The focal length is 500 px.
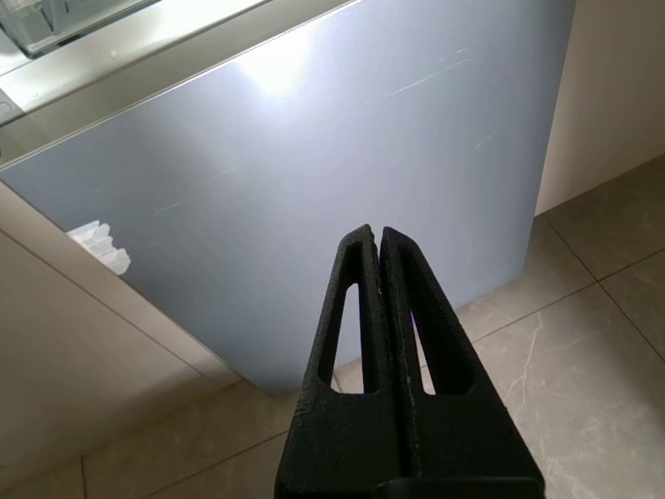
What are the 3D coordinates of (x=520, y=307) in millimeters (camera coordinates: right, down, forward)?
(407, 125, 1075)

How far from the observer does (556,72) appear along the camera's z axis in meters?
0.625

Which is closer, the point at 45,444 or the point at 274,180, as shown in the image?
the point at 274,180

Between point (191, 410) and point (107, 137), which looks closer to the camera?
point (107, 137)

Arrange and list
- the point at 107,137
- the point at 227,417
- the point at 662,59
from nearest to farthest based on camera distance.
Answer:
the point at 107,137
the point at 662,59
the point at 227,417

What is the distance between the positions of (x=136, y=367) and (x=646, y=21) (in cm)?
101.3

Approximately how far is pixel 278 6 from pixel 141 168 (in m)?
0.205

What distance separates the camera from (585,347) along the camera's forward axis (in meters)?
1.003

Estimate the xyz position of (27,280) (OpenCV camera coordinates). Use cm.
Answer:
(-41.1, 4.1, 66.7)

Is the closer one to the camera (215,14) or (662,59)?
(215,14)

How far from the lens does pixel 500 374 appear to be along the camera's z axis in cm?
101.3

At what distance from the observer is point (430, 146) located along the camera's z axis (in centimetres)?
63.8

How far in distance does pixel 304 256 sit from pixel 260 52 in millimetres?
319

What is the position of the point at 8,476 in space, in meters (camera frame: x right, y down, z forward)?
(-0.694, 0.485, 1.051)

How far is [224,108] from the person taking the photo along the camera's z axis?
0.483 m

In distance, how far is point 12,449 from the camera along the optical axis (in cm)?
97.8

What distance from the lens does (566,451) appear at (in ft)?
3.014

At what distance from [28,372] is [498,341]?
0.886 meters

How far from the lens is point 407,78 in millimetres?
541

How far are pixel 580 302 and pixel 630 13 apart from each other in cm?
58.4

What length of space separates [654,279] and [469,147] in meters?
0.653

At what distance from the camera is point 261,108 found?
0.496 meters

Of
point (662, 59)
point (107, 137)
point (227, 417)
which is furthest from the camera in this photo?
point (227, 417)
